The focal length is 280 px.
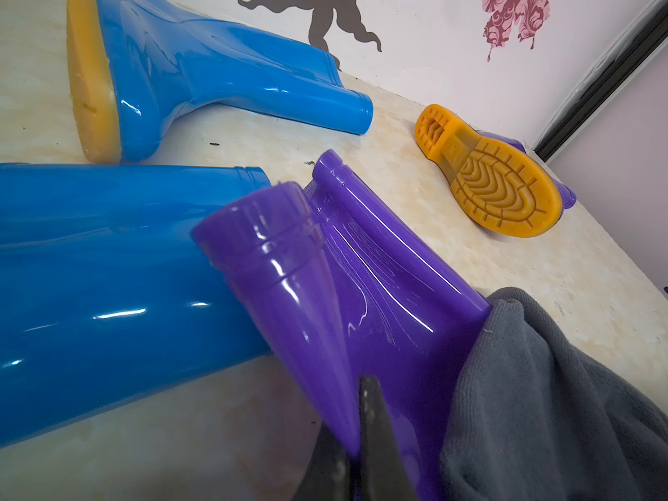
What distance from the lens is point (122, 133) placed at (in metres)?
0.166

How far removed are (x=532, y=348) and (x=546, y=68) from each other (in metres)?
0.722

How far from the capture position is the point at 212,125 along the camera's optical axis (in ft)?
0.878

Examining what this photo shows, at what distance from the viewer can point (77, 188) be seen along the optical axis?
145 mm

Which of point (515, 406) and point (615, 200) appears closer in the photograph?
point (515, 406)

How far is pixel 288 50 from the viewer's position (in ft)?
1.196

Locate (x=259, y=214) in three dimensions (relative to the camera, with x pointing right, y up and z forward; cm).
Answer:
(-1.7, 0.8, 6.7)

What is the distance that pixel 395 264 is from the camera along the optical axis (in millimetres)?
153

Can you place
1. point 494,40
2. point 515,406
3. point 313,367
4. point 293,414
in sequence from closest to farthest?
point 313,367 < point 515,406 < point 293,414 < point 494,40

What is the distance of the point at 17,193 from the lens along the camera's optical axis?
0.429ft

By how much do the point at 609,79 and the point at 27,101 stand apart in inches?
36.57

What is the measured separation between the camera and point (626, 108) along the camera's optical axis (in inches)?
21.71

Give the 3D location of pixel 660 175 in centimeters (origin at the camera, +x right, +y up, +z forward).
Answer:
(61.5, 13.2, 48.9)

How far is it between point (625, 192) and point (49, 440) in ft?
2.757

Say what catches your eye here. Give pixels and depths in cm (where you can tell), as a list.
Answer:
- cloth (552, 390): 14.1 cm
- purple boot (401, 312)
- blue boot (54, 281): 11.6 cm

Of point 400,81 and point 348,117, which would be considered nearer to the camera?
point 348,117

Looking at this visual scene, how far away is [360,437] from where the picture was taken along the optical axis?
7.3cm

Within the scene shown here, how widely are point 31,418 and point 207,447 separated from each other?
2.48 inches
